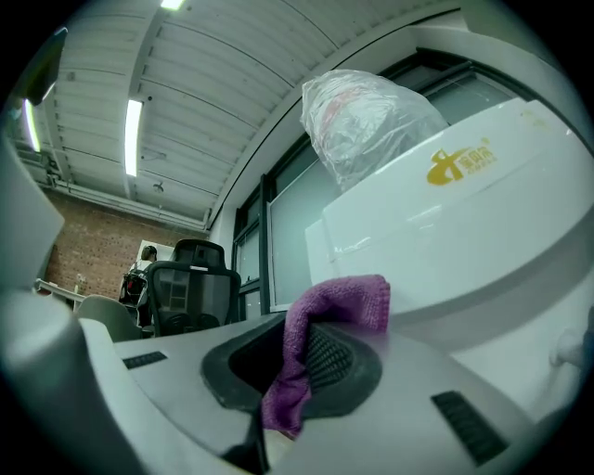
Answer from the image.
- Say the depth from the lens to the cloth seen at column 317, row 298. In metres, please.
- Around 0.09 m.
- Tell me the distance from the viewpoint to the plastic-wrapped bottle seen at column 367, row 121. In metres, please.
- Around 0.15 m.
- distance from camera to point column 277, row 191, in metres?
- Around 1.78 m.
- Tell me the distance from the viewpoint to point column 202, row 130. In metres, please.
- Around 1.36 m.
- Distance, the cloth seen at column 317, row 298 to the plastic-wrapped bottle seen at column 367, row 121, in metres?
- Around 0.23 m.
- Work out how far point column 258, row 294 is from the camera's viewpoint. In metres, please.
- Around 1.58 m.
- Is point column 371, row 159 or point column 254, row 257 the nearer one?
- Point column 371, row 159.
